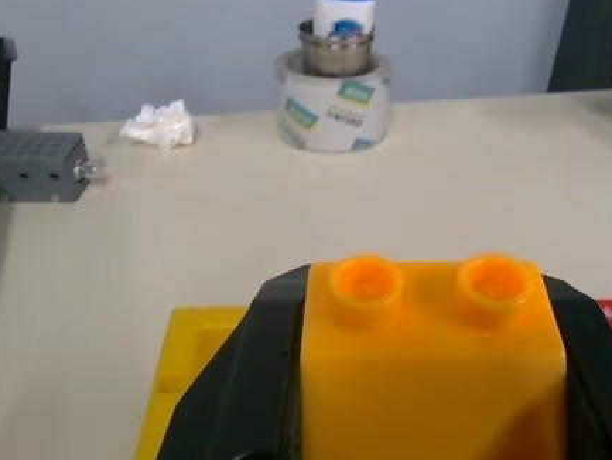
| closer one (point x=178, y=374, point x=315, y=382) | point x=315, y=382 |
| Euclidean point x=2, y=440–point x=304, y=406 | 22.4 centimeters |
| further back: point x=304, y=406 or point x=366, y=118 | point x=366, y=118 |
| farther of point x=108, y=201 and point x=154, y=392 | point x=108, y=201 |
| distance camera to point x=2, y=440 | 24.0 centimeters |
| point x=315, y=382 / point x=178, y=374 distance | 11.0 centimeters |
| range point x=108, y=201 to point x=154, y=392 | 26.3 centimeters |
